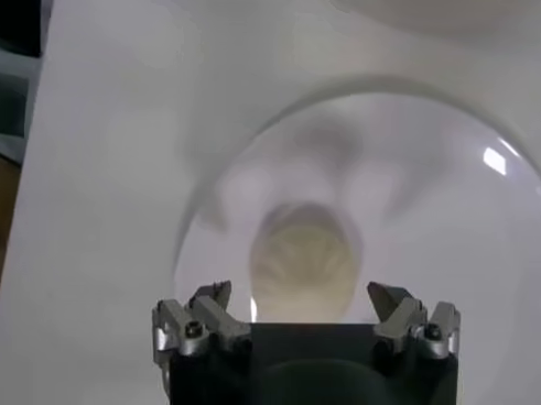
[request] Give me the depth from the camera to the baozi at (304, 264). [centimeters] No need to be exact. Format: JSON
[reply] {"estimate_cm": 28}
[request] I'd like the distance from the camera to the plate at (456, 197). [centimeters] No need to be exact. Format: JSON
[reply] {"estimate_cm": 29}
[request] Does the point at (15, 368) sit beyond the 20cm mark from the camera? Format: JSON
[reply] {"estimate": true}
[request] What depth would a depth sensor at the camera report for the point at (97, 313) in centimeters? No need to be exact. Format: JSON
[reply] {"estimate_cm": 28}
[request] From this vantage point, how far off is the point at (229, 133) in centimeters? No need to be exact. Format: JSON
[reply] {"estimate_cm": 29}
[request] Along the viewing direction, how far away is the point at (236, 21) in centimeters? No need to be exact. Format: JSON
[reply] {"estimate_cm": 29}
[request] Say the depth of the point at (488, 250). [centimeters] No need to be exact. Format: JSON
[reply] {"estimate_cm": 30}
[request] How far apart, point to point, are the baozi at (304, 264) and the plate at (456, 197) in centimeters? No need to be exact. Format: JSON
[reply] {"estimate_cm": 14}
